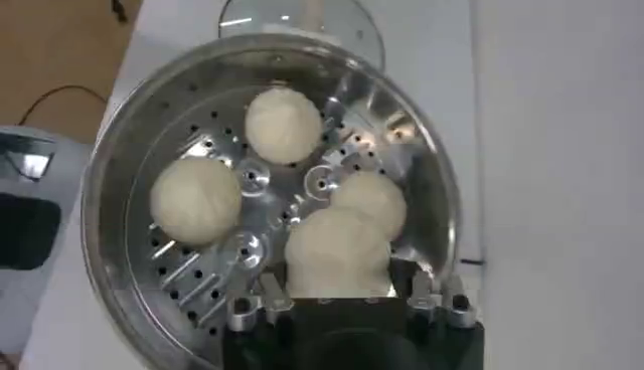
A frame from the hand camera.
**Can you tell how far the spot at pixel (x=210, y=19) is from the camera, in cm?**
The camera is 54.0 cm from the spot at pixel (x=210, y=19).

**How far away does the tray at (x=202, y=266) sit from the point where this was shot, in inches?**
Estimated at 11.5 in.

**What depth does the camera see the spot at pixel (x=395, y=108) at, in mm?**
Close to 314 mm.

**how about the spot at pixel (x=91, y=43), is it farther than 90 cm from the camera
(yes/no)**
Yes

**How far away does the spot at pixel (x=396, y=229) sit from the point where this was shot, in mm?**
Roughly 301 mm from the viewpoint.

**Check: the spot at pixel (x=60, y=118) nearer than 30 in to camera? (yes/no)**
No

